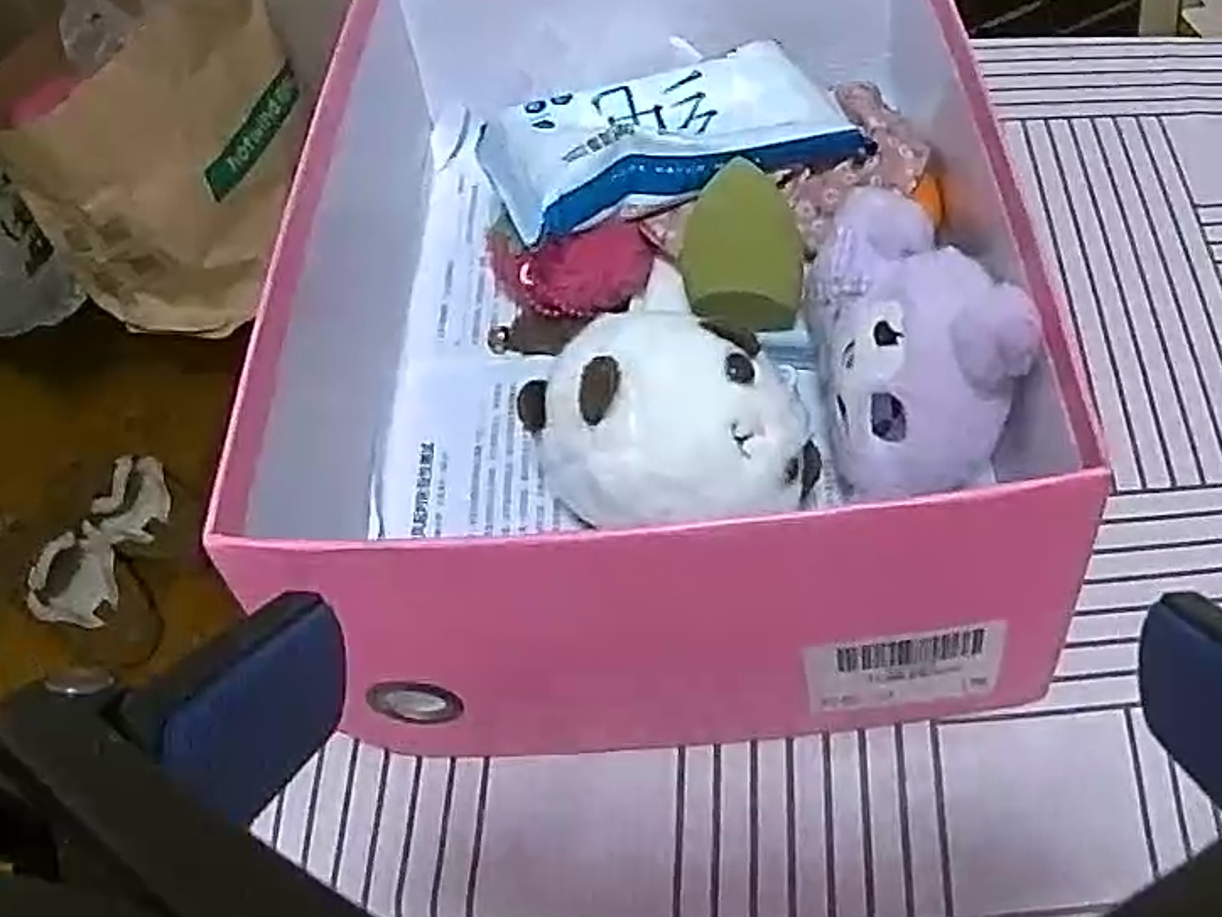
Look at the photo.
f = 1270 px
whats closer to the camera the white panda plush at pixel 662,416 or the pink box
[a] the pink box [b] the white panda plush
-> a
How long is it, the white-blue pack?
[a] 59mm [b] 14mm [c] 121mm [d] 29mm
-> c
